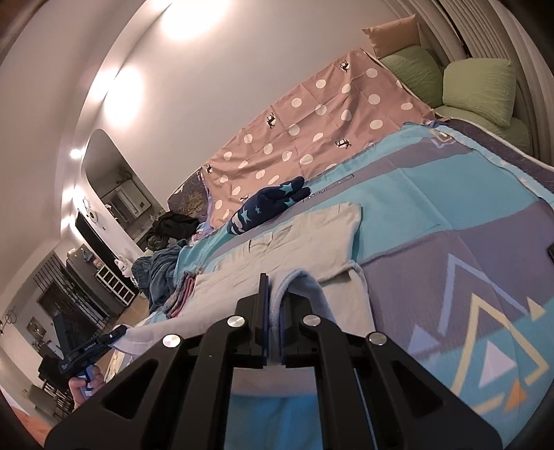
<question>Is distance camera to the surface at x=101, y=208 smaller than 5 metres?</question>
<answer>yes</answer>
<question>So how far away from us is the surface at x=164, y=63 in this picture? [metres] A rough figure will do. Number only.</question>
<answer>1.2</answer>
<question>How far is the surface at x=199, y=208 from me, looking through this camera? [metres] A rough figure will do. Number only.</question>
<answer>1.6</answer>
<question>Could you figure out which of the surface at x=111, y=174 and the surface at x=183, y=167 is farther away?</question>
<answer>surface at x=111, y=174</answer>
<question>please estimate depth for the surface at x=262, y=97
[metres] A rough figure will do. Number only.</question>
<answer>1.3</answer>
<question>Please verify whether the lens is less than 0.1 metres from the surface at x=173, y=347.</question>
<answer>yes</answer>
